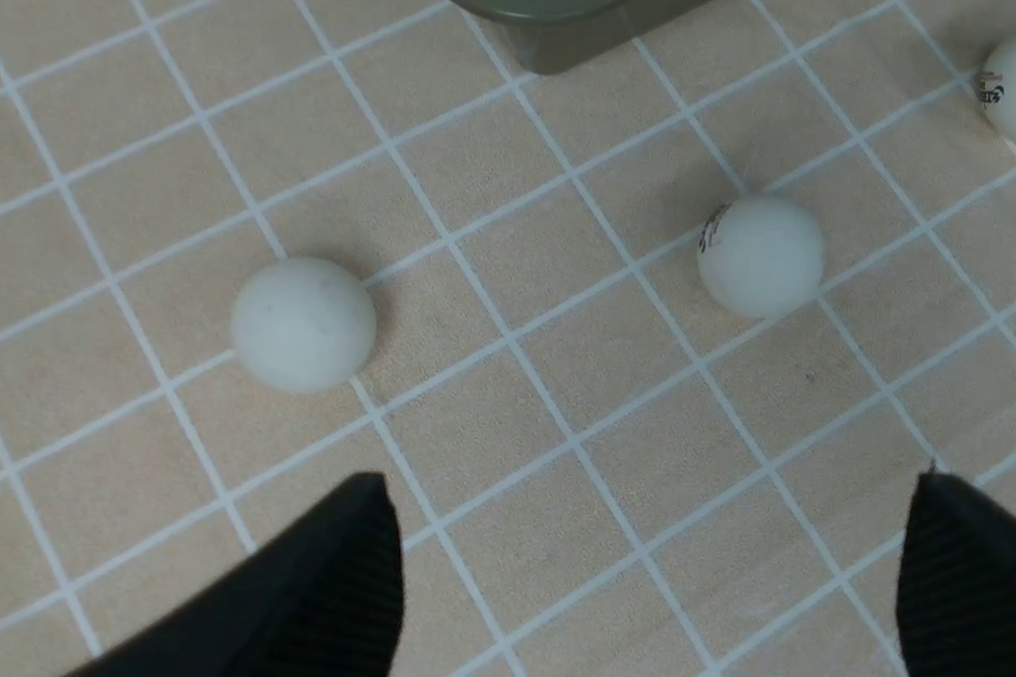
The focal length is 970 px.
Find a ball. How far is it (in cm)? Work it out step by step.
Position in the image: (304, 321)
Edges: (231, 325), (375, 325)
Apparent size = 375 - 231 = 144 px
True size: about 3.9 cm
Distance = focal length * true size / apparent size = 970 * 3.9 / 144 = 26.3 cm
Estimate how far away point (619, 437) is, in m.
0.305
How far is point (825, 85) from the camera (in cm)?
35.3
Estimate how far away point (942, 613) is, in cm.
10.7
